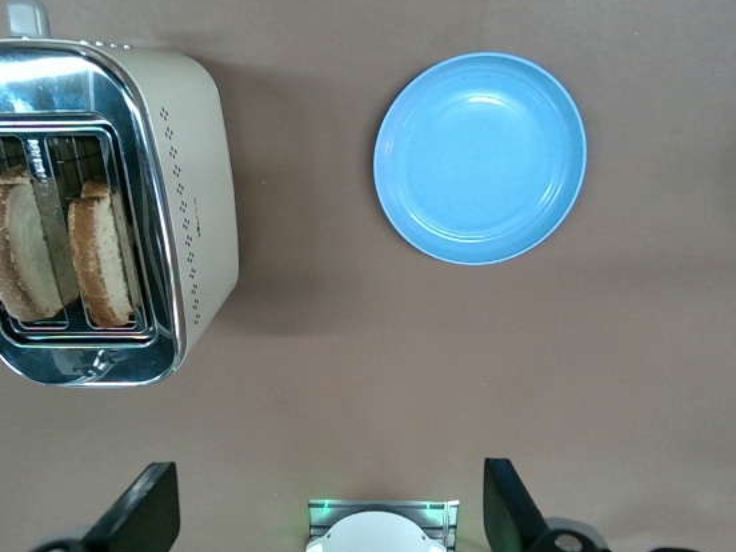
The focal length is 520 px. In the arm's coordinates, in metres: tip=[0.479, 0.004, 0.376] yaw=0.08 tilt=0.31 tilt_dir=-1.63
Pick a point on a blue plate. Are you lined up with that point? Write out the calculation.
Blue plate: at (483, 148)
Where the gripper would land: (372, 190)
Offset right in the image ≈ 0.108 m
Offset up in the image ≈ 0.042 m
Image right, in the arm's axes = (cos(yaw), sin(yaw)) = (cos(0.08), sin(0.08)) = (0.997, 0.080)
Image up, in the arm's axes = (-sin(yaw), cos(yaw)) = (-0.080, 0.997)
Move = offset right · image right + offset up · image up = 0.108 · (0.997, 0.080) + 0.042 · (-0.080, 0.997) = (0.104, 0.051) m
Target = tip + move = (0.479, 0.004) + (0.104, 0.051) = (0.583, 0.055) m
Length of the move = √(0.104² + 0.051²) = 0.116 m
Lined up (within 0.02 m)? 0.116 ≥ 0.02, so no
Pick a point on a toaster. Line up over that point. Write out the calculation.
Toaster: at (74, 112)
Where the gripper would land: (372, 190)
Offset right in the image ≈ -0.180 m
Offset up in the image ≈ 0.096 m
Image right, in the arm's axes = (cos(yaw), sin(yaw)) = (cos(0.08), sin(0.08)) = (0.997, 0.080)
Image up, in the arm's axes = (-sin(yaw), cos(yaw)) = (-0.080, 0.997)
Move = offset right · image right + offset up · image up = -0.180 · (0.997, 0.080) + 0.096 · (-0.080, 0.997) = (-0.187, 0.081) m
Target = tip + move = (0.479, 0.004) + (-0.187, 0.081) = (0.292, 0.085) m
Length of the move = √((-0.187)² + 0.081²) = 0.204 m
Already lined up (within 0.02 m)? 0.204 ≥ 0.02, so no
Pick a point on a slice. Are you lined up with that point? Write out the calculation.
Slice: at (94, 242)
Where the gripper would land: (372, 190)
Offset right in the image ≈ -0.171 m
Offset up in the image ≈ 0.018 m, after correcting for the viewing angle (in raw pixels, the point is below the landing spot)
Image right, in the arm's axes = (cos(yaw), sin(yaw)) = (cos(0.08), sin(0.08)) = (0.997, 0.080)
Image up, in the arm's axes = (-sin(yaw), cos(yaw)) = (-0.080, 0.997)
Move = offset right · image right + offset up · image up = -0.171 · (0.997, 0.080) + 0.018 · (-0.080, 0.997) = (-0.172, 0.004) m
Target = tip + move = (0.479, 0.004) + (-0.172, 0.004) = (0.307, 0.008) m
Length of the move = √((-0.172)² + 0.004²) = 0.172 m
Lined up (within 0.02 m)? 0.172 ≥ 0.02, so no
